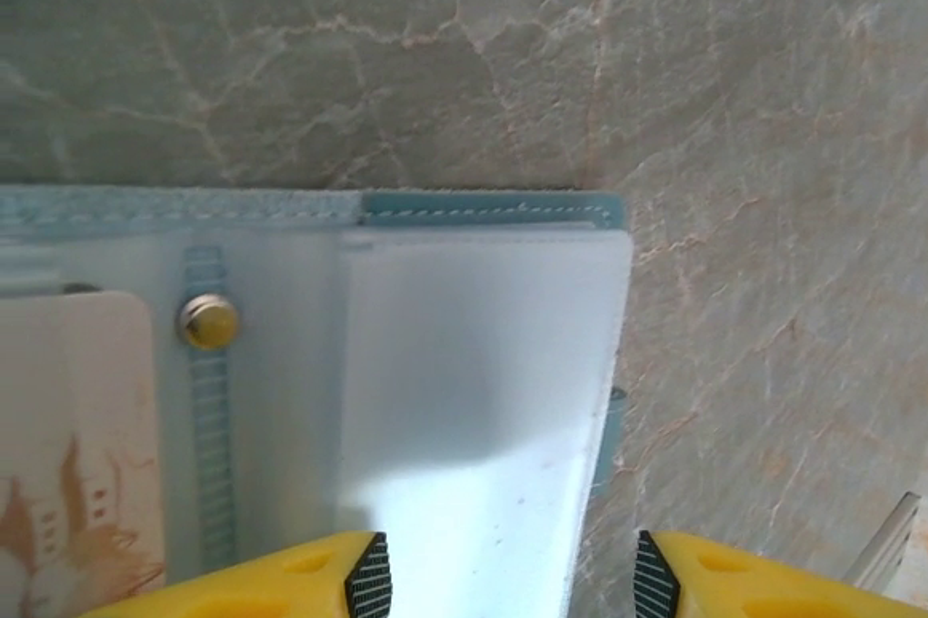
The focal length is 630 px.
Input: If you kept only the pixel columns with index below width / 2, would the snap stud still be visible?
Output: yes
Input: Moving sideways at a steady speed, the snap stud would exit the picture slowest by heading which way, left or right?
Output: right
